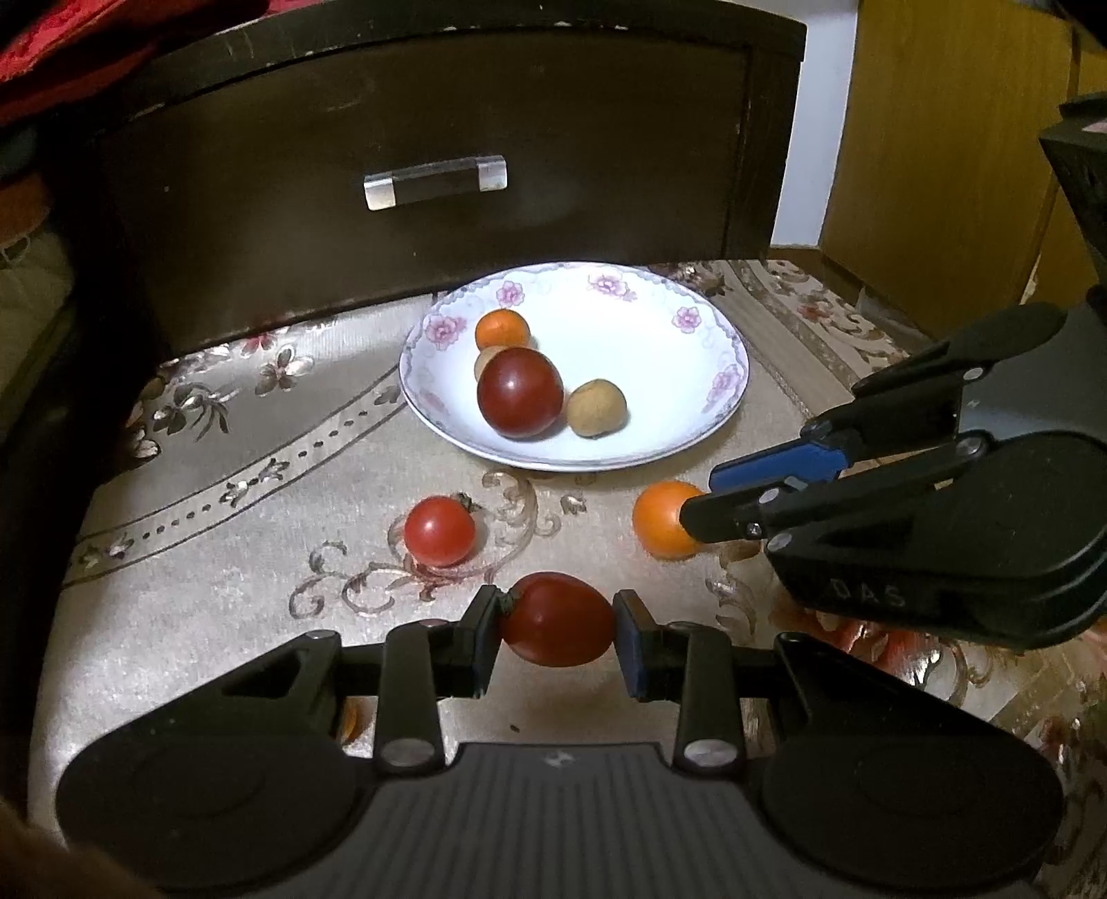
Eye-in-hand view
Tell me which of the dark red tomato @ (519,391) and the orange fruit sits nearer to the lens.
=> dark red tomato
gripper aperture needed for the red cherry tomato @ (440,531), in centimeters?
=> 3.0
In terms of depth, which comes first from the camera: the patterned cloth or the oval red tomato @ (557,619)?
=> oval red tomato
